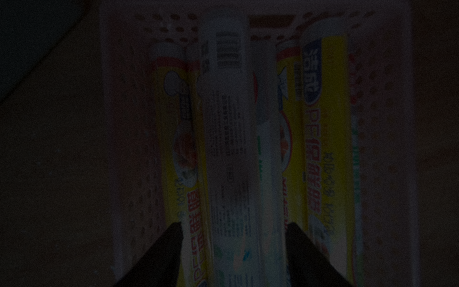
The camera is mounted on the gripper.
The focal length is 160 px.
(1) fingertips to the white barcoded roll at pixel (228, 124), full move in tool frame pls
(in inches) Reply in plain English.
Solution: The fingertips need to go 0.1 inches to the left, 1.6 inches up and 2.2 inches forward.
